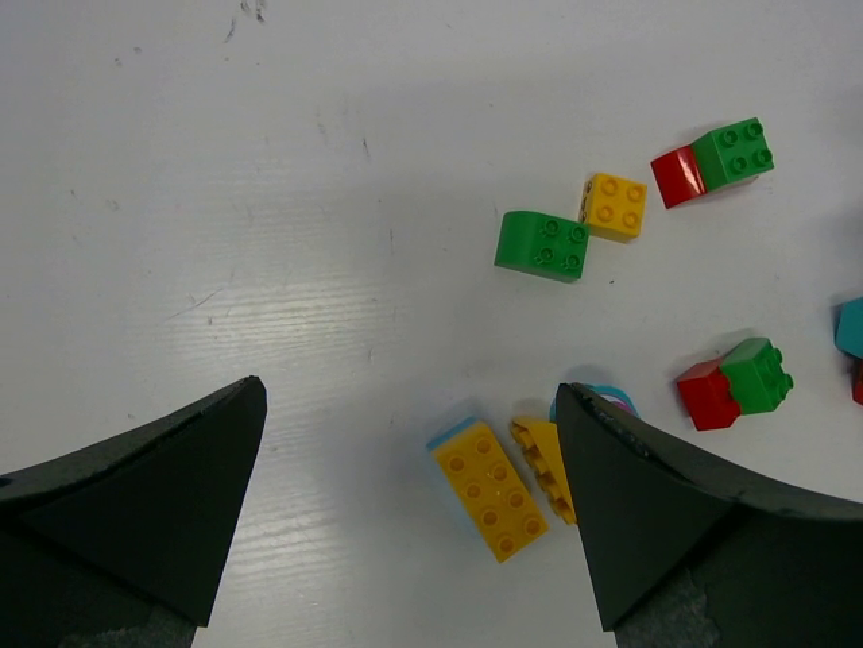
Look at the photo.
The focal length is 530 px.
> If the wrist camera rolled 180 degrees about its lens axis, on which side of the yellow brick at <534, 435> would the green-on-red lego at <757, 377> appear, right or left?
left
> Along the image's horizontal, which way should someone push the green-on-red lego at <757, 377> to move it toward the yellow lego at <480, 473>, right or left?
left
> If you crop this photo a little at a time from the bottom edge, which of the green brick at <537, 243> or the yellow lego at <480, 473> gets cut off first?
the yellow lego
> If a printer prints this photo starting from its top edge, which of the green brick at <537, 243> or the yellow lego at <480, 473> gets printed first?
the green brick
